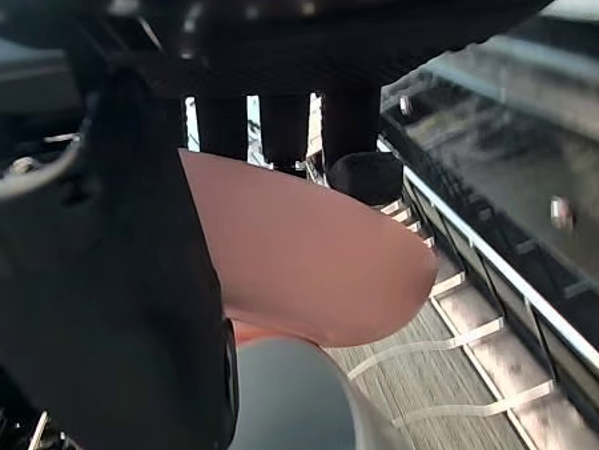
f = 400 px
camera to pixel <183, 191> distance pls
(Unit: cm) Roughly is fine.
6
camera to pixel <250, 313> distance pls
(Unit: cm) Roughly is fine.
9
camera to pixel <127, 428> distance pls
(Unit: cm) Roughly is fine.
6
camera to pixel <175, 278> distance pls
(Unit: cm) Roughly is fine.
6
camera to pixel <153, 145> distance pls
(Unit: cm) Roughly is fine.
5
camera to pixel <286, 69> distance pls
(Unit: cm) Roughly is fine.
7
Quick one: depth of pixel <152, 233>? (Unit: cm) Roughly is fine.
5
